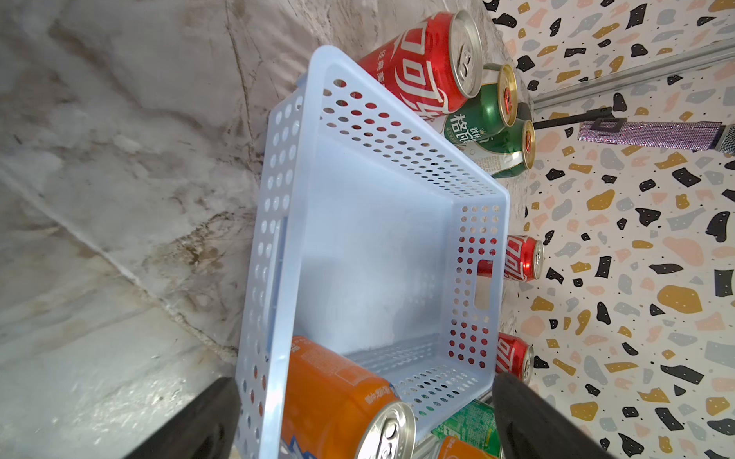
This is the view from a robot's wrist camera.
Q1. Work out how far pixel (x=344, y=228) is from the camera's viewpoint. [cm] Round it.
A1. 26

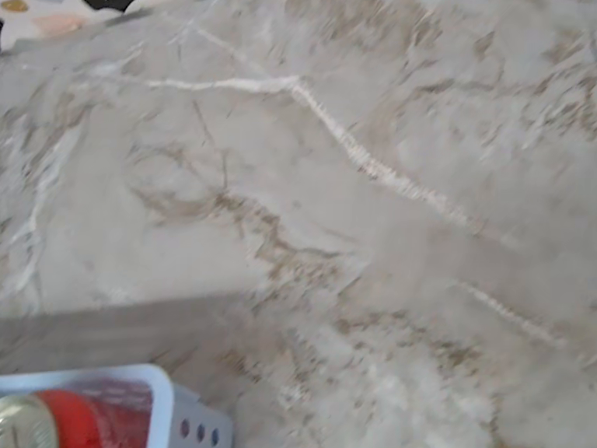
Q2. Work out how far pixel (x=450, y=332) is from the camera's viewpoint. [cm] Round it.
A2. 28

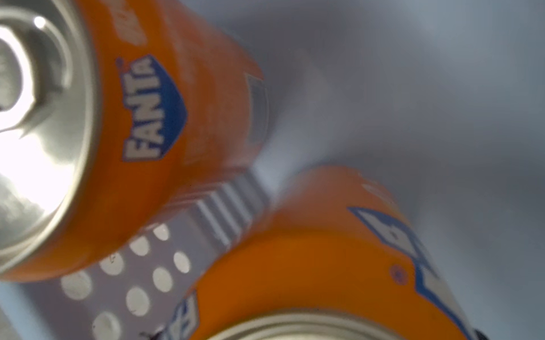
Q3. Work out how far pixel (x=154, y=78) is from the camera's viewpoint. [cm] Round it.
A3. 7

